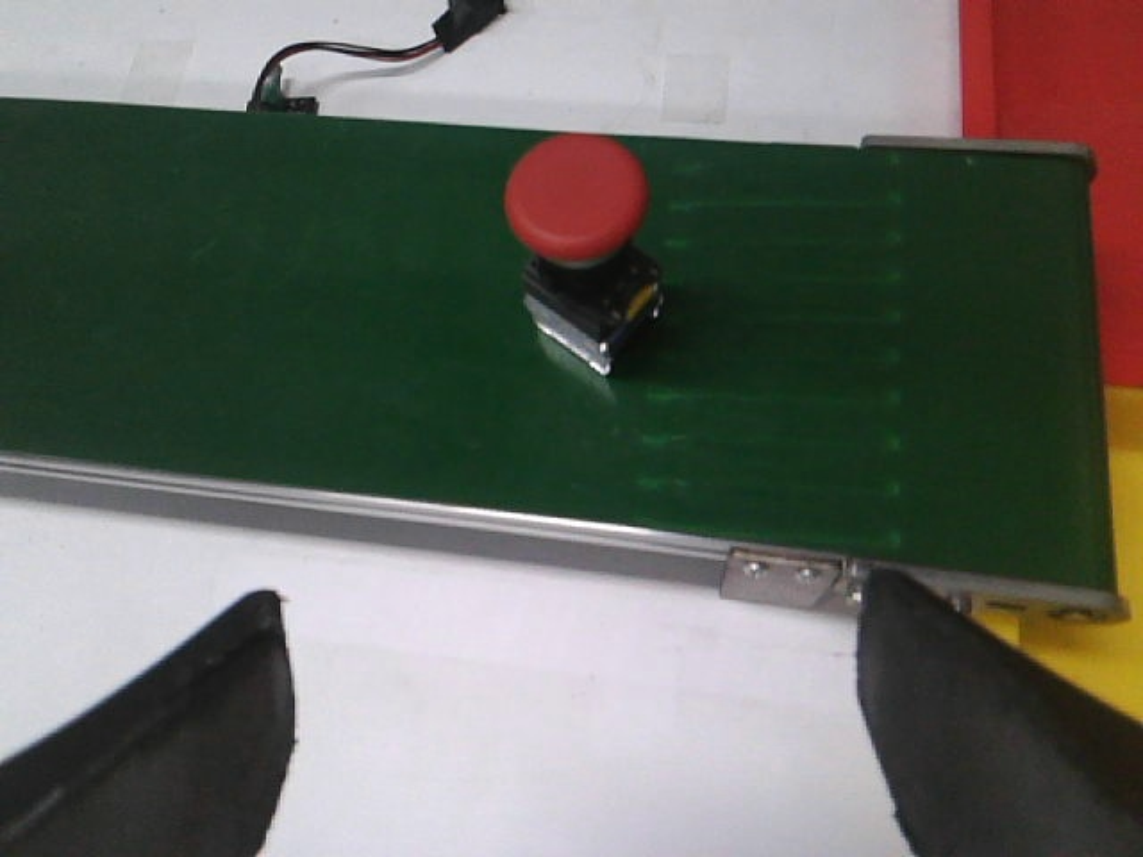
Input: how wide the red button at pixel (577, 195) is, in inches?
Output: 1.5 in.
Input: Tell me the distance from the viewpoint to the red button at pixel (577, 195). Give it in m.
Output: 0.234 m.
